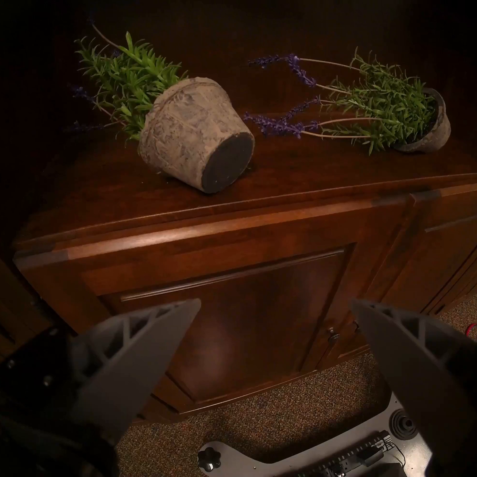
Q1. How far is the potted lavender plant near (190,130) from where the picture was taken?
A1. 16.8 cm from the camera.

